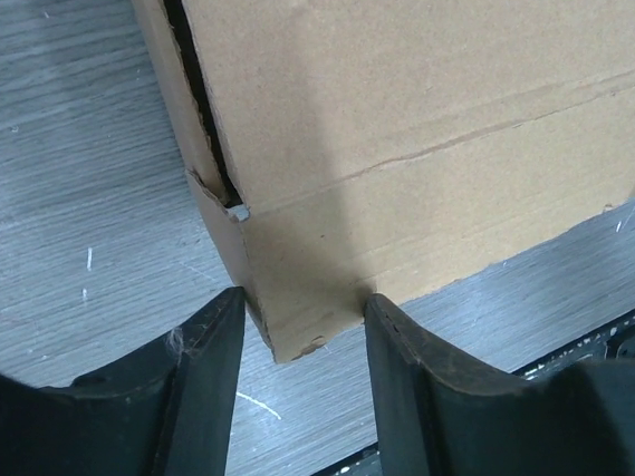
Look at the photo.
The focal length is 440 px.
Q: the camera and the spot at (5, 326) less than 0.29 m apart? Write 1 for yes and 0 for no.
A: 1
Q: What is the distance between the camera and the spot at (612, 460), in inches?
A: 1.3 in
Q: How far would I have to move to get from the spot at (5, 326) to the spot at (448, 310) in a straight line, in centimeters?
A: 24.5 cm
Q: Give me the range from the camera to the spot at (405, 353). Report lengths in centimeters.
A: 9.0 cm
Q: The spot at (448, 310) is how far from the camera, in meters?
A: 0.290 m
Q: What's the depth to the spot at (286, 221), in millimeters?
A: 119 mm
